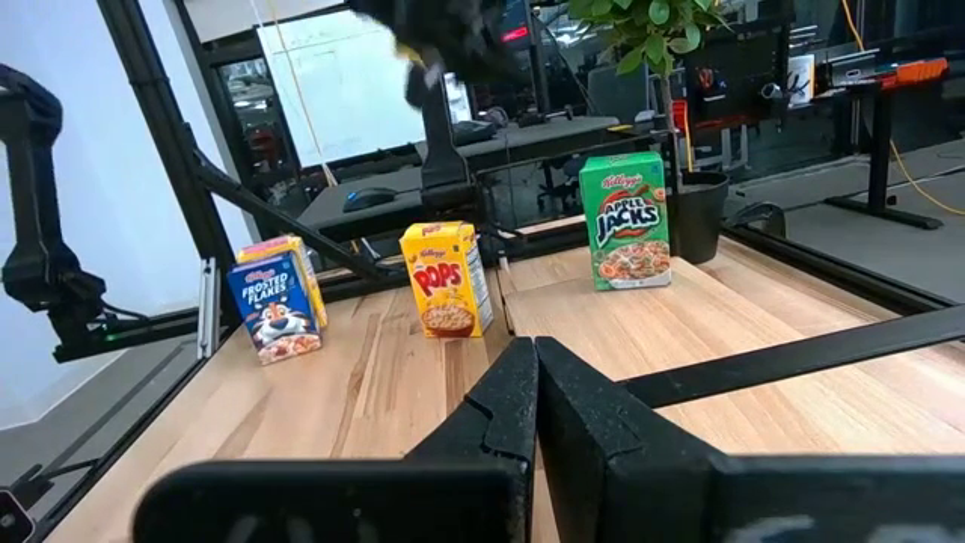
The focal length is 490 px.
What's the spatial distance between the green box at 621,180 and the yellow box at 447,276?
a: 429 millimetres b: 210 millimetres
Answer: b
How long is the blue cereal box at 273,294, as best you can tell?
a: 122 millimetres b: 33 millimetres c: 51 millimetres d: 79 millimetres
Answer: a
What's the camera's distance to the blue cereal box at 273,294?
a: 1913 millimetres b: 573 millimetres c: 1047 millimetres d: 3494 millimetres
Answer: b
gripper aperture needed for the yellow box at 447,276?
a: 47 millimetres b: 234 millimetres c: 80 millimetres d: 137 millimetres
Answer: c
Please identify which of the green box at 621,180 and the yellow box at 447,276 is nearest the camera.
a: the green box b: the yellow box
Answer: a
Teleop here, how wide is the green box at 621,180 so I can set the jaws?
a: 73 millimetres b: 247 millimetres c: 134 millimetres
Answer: a
